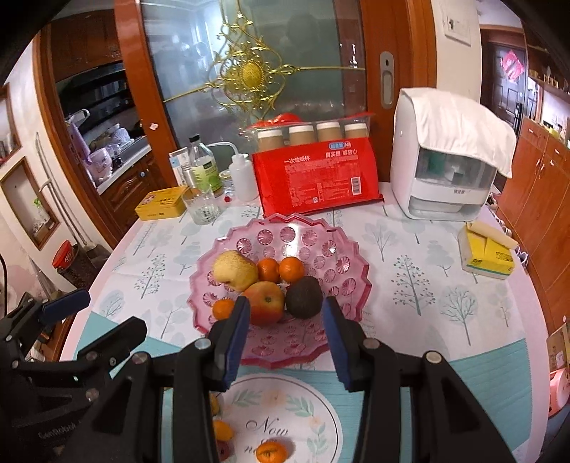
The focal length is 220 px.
Q: Does a 3 cm opening suffice to grasp the avocado across its width?
A: no
Q: From the camera, how far is the avocado? Measure in cm.
A: Approximately 30.3 cm.
Q: How far is the apple seen at (266,298) from me, looking through this camera? Measure in cm.
A: 30.7 cm, roughly.
Q: Give me the depth of the plate seen at (262,407). Measure in cm.
A: Roughly 24.4 cm from the viewpoint.
